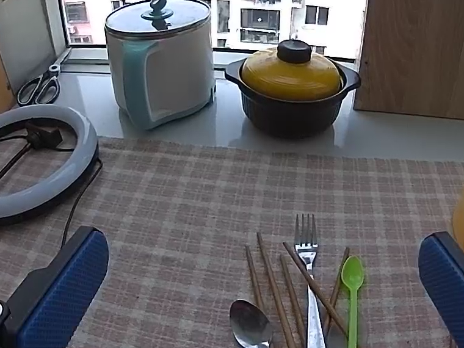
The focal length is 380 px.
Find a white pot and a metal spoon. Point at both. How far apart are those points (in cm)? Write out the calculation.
White pot: at (160, 55), depth ≈ 49.9 cm
Metal spoon: at (252, 331), depth ≈ 30.1 cm
Difference across the image ≈ 30.9 cm
Depth difference = 49.9 - 30.1 = 19.8 cm
Total distance = √(difference across the image² + depth difference²) = √(30.9² + 19.8²) = 36.7 cm
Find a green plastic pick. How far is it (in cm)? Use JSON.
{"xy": [354, 267], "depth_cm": 36.3}
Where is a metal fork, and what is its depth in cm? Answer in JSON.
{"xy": [306, 245], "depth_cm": 39.6}
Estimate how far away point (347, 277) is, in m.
0.35
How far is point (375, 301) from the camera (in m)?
0.34
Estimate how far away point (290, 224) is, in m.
0.42
